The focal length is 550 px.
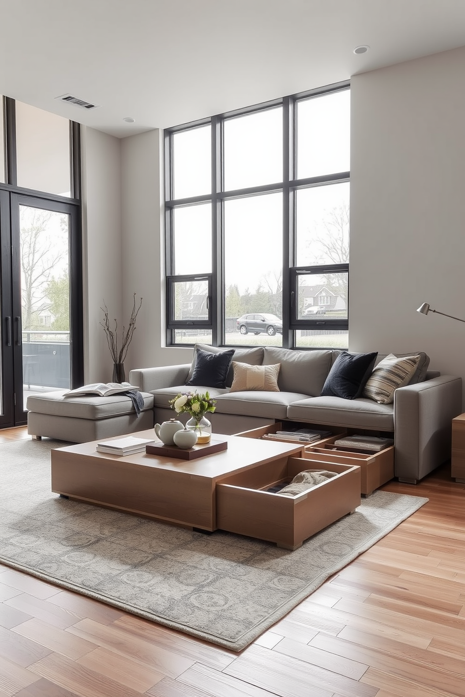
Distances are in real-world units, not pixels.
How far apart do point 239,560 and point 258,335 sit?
3.61 metres

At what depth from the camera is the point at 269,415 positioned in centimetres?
427

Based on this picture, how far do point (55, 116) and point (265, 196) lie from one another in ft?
8.29

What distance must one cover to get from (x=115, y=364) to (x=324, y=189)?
3.05m

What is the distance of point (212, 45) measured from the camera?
441 cm

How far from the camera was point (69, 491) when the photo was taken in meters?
3.17

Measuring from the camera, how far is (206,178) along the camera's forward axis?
6180mm

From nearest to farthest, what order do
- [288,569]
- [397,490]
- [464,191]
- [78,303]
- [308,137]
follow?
1. [288,569]
2. [397,490]
3. [464,191]
4. [308,137]
5. [78,303]

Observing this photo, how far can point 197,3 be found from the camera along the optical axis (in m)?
3.82

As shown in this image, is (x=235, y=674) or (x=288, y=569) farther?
(x=288, y=569)

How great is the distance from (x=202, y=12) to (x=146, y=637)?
397 cm

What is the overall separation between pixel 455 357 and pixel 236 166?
308cm

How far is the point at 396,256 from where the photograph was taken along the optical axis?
475 centimetres

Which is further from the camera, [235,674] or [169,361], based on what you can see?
[169,361]

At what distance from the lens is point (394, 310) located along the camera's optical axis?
15.6 feet

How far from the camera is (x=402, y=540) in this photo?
104 inches

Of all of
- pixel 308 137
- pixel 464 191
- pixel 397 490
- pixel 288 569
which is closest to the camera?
pixel 288 569

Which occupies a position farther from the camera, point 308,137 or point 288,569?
point 308,137

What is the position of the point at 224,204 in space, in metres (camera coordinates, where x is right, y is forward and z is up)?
(-0.09, 6.07, 1.58)

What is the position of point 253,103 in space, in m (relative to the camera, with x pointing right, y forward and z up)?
(0.22, 5.65, 2.51)

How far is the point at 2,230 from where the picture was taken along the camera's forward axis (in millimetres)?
5551

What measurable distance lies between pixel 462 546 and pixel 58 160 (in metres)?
5.62

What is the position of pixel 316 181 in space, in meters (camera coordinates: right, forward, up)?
(0.81, 5.32, 1.62)
